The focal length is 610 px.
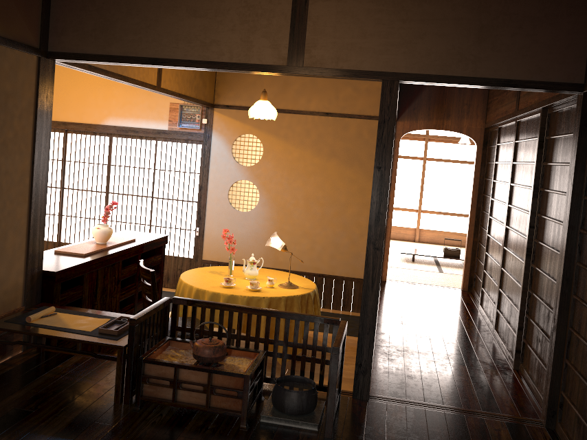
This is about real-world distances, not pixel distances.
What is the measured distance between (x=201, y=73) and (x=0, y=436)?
510 centimetres

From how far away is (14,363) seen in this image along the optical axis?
397cm

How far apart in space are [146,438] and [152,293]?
1691 mm

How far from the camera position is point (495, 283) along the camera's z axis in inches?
229

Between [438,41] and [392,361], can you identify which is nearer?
[438,41]

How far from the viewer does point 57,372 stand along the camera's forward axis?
3886 millimetres

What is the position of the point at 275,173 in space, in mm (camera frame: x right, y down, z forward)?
(-235, -599, 7818)

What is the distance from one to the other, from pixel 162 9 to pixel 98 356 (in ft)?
7.22

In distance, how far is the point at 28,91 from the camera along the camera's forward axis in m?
3.91

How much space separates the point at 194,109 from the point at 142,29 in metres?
3.99

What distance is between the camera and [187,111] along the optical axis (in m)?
7.91

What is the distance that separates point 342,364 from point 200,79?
451 centimetres

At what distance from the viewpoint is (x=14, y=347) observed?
4094 mm

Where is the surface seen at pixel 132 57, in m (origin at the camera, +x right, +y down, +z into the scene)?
(-1.06, -1.07, 3.95)

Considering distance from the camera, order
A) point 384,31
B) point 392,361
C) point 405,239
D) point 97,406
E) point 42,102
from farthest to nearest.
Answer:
point 405,239
point 392,361
point 42,102
point 384,31
point 97,406

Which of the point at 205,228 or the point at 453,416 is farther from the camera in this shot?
the point at 205,228

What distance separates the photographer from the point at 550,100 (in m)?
4.28

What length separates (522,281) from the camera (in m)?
4.72

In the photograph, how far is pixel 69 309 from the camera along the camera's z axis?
409 centimetres

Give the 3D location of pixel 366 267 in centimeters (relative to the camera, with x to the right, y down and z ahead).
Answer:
(45, 29, 383)

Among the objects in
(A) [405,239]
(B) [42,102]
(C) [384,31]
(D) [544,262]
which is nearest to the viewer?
(C) [384,31]

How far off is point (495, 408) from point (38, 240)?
3.24m
